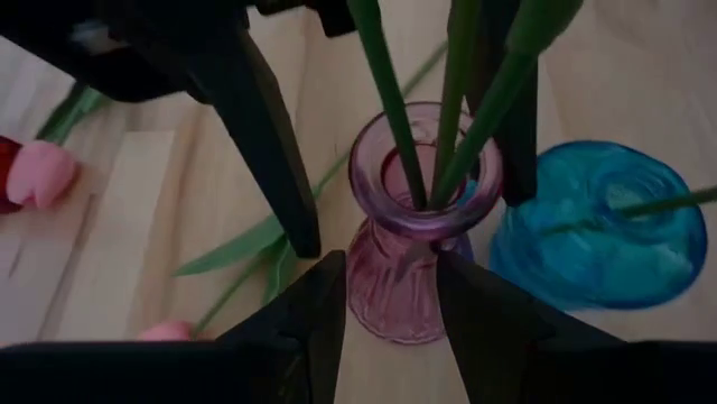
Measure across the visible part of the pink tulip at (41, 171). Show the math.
Physical span: about 4.7 cm
Edge pixels: (25, 205), (55, 145)
Span in pixels = sqrt((55 - 25)^2 + (205 - 145)^2) = 67 px
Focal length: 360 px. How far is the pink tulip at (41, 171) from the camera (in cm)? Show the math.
Depth = focal length * physical span / span in pixels = 360 * 4.7 / 67 = 25.3 cm
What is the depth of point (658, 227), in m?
0.125
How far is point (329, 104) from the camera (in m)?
0.273
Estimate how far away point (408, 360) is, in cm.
19.9
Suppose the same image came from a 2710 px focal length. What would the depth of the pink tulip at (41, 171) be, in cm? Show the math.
Depth = focal length * physical span / span in pixels = 2710 * 4.7 / 67 = 190.1 cm
